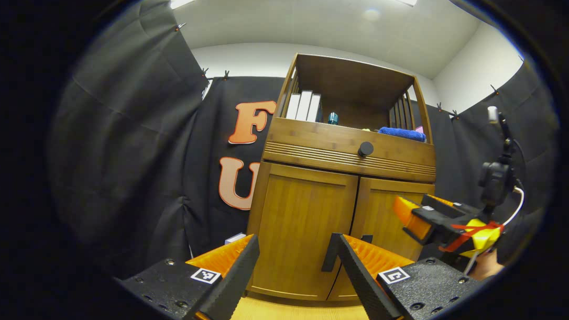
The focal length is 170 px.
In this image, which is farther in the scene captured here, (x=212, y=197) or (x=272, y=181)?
(x=212, y=197)

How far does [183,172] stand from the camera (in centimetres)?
86.1

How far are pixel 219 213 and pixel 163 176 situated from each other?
1.303ft

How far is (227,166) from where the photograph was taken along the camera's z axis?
0.922 meters

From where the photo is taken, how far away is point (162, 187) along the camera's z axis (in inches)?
27.93

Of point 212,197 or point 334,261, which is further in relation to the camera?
point 212,197

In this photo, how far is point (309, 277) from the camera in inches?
15.32

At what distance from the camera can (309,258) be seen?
0.401 m

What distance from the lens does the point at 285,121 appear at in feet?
1.666

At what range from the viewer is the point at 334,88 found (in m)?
0.834

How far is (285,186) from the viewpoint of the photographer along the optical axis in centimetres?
45.3

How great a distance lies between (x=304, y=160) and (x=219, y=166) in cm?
64.0

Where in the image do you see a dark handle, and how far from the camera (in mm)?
(329, 253), 383 mm

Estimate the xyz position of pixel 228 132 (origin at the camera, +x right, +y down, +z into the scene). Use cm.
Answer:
(-34.9, -18.9, 97.7)

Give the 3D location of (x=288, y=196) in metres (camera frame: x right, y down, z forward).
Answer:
(0.009, 0.112, 0.447)

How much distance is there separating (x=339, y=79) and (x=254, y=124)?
56.5 cm

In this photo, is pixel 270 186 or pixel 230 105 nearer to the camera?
pixel 270 186

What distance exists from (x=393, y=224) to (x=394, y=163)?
22.3 centimetres
